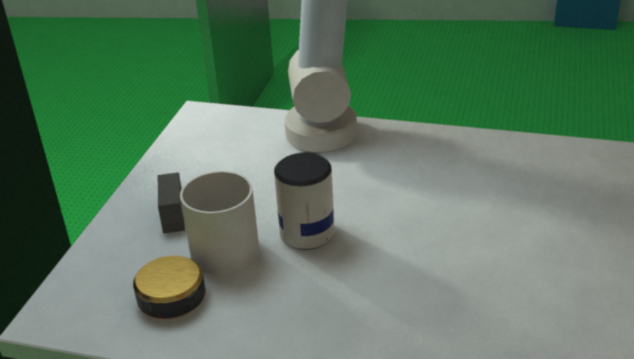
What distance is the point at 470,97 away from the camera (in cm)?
287.3

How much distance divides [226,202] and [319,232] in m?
0.131

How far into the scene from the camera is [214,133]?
52.64 inches

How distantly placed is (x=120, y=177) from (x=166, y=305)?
65.37 inches

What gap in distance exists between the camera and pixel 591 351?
0.912 m

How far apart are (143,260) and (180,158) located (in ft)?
0.806

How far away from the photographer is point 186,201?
3.438 ft

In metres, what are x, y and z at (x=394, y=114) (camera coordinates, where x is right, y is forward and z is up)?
(0.265, 2.805, 0.224)

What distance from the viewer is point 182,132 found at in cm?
134.6

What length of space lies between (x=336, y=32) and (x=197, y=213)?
36.4cm

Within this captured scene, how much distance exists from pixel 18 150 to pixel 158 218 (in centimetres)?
50.8

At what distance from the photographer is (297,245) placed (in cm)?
107.5

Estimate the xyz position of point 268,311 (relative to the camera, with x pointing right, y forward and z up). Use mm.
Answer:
(-59, 989, -159)

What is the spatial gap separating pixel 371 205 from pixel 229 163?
0.802 feet

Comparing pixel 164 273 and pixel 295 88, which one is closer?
pixel 164 273

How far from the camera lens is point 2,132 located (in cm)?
147.1

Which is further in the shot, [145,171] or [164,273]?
[145,171]

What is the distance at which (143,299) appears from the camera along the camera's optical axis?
3.195 feet

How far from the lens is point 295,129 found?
49.95 inches

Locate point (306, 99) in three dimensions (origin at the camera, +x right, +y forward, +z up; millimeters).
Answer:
(-16, 1225, 120)
